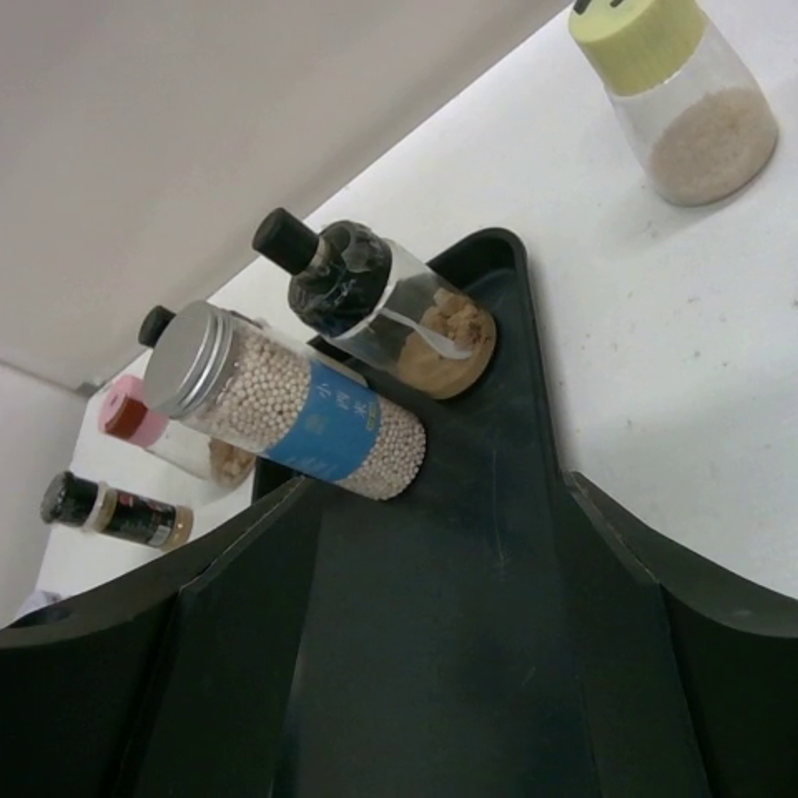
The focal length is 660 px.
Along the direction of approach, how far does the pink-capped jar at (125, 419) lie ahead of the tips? 20.5 cm
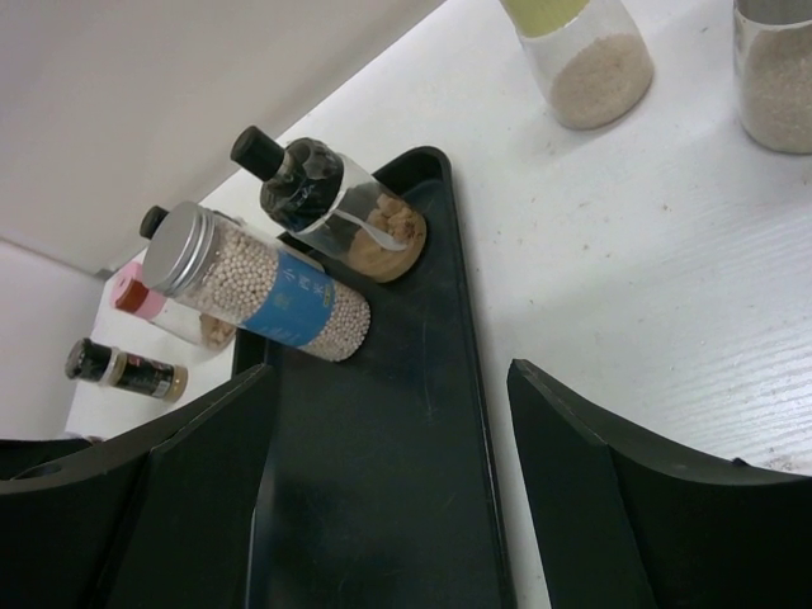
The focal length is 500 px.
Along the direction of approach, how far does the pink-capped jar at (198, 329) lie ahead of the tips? 21.9 cm
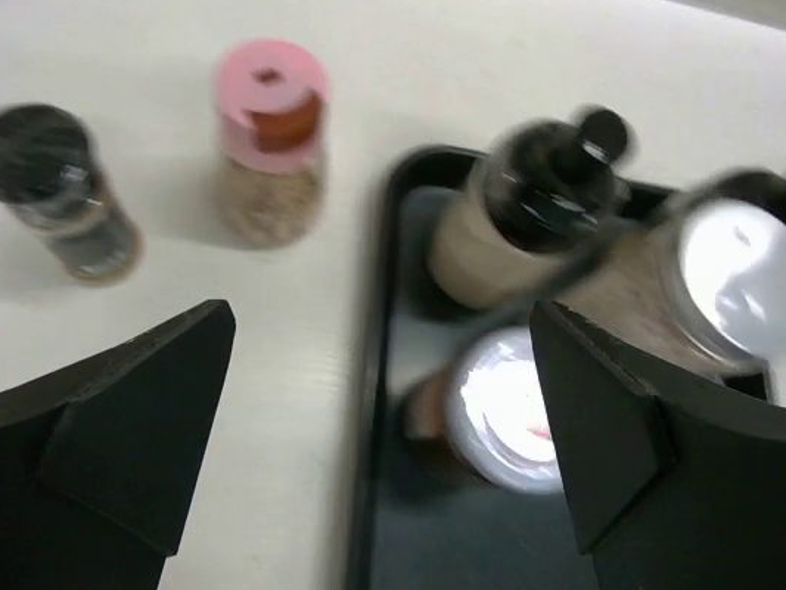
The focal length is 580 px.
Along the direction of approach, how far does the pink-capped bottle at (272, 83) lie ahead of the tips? 11.8 cm
